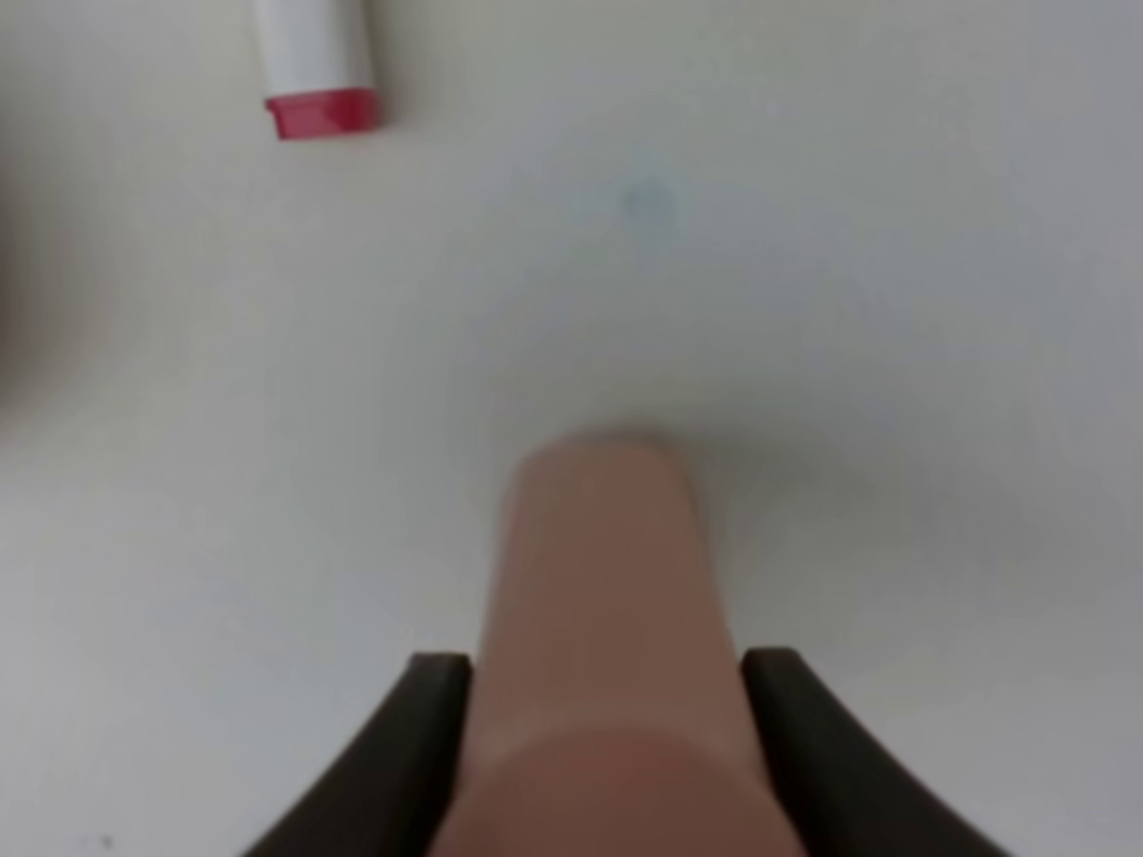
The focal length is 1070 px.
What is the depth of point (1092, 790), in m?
0.101
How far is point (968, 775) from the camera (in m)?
0.179
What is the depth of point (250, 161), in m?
0.154
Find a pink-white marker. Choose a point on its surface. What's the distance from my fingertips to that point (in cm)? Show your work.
Where the fingertips would meet: at (611, 711), depth ≈ 12.0 cm
Pink-white marker: at (315, 40), depth ≈ 14.2 cm
Forward = object depth − fingertip depth = 14.2 − 12.0 = 2.2 cm
Right of the fingertips ≈ -3.8 cm
Down from the fingertips ≈ -8.2 cm
Straight-line distance = √(forward² + right² + down²) = √(2.2² + (-3.8)² + (-8.2)²) = 9.3 cm
